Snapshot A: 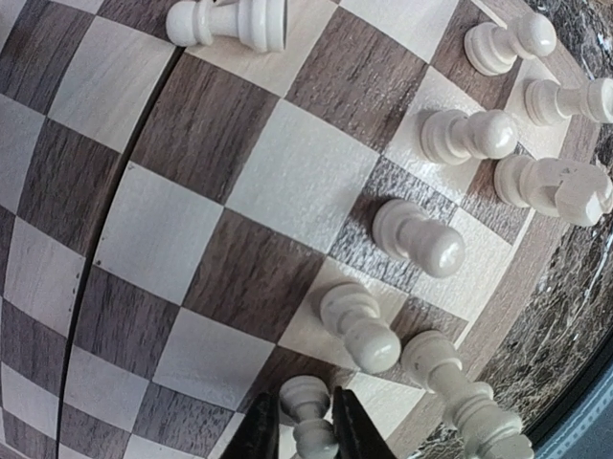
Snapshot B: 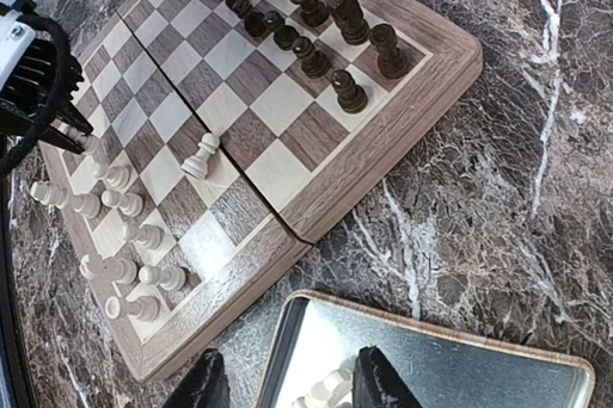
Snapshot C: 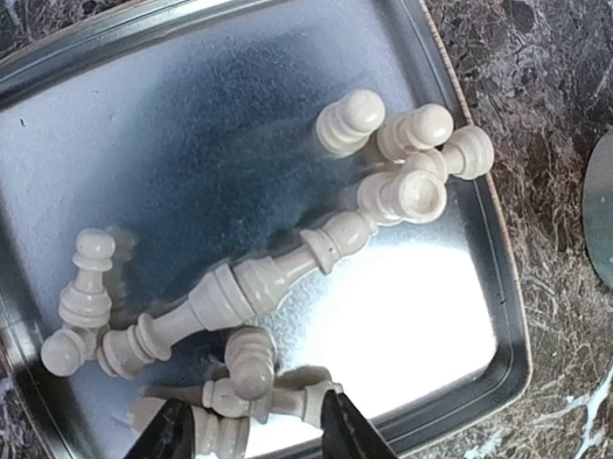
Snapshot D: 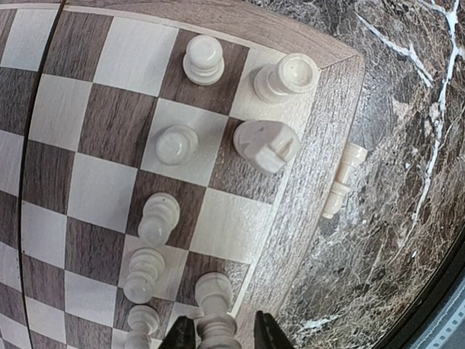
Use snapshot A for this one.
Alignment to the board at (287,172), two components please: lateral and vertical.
left by 0.2 in and up by 2.6 in

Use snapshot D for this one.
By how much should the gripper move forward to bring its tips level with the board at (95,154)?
1.5 in

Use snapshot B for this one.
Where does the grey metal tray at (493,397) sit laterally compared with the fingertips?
right by 4.0 in

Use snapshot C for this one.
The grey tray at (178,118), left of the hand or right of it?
left

